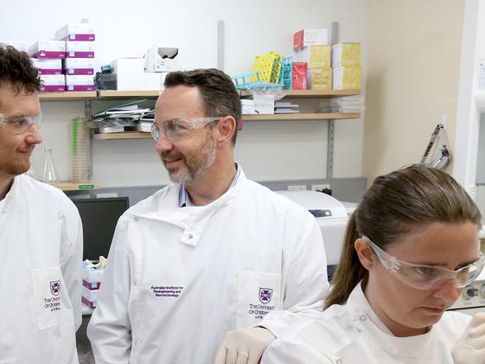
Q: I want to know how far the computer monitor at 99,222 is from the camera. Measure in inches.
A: 122.7
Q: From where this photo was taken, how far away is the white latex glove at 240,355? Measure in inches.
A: 79.3
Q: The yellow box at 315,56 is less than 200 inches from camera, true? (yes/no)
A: Yes
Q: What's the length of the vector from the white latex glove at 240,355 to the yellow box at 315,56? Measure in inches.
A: 67.0
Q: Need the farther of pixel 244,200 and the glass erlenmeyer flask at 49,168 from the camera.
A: glass erlenmeyer flask at 49,168
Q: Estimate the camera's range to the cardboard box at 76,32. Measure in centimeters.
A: 309.3
